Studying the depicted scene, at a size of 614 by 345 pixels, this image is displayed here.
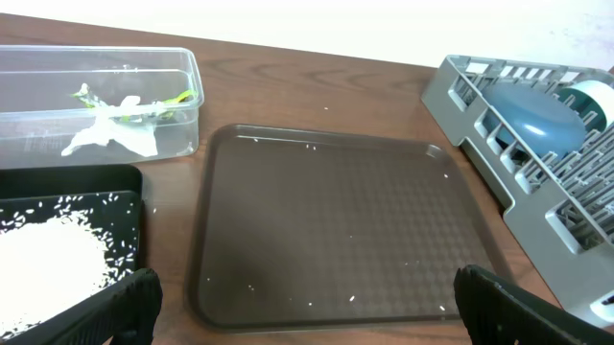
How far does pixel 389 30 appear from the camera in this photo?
2.297 ft

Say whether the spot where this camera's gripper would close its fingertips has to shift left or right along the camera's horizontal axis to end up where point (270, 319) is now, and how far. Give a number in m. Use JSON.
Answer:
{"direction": "left", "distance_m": 0.040}

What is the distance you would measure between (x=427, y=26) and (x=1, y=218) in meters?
0.81

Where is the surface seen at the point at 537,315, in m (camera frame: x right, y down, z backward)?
(0.047, 0.030, -0.064)

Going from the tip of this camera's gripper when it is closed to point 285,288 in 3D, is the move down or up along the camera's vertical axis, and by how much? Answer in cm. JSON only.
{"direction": "down", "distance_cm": 9.7}

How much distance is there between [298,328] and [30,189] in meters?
0.34

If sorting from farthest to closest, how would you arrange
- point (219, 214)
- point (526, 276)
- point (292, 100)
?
point (292, 100) → point (526, 276) → point (219, 214)

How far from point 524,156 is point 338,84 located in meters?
0.36

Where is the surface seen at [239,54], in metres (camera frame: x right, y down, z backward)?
(-0.146, -0.248, -0.648)

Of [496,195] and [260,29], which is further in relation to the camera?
[260,29]

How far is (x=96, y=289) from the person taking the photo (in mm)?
307

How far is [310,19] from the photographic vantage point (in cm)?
66.1

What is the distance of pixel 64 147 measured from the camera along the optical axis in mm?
368

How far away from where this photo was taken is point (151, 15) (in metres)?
0.62

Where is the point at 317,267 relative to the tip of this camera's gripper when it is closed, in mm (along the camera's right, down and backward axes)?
(10, 80, -278)

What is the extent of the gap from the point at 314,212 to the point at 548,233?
1.060 ft

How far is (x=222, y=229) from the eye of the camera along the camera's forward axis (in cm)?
38.1

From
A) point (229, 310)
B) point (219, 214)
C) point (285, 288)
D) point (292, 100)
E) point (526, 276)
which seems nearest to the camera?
point (229, 310)

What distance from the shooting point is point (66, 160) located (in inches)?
15.12

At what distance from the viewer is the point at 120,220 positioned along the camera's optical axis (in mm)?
358

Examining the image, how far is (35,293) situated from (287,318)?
0.800ft

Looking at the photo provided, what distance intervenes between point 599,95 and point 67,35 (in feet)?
3.33

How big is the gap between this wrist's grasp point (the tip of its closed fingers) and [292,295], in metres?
0.27

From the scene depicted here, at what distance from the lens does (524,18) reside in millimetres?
720

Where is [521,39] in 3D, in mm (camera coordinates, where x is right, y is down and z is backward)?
(522, -328, -759)

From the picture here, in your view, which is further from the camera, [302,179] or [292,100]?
[292,100]

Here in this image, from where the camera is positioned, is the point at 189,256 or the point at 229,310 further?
the point at 189,256
